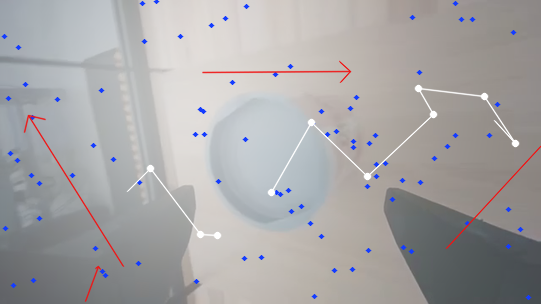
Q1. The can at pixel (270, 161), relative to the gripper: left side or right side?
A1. Left

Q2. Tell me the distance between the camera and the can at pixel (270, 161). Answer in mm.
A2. 120 mm

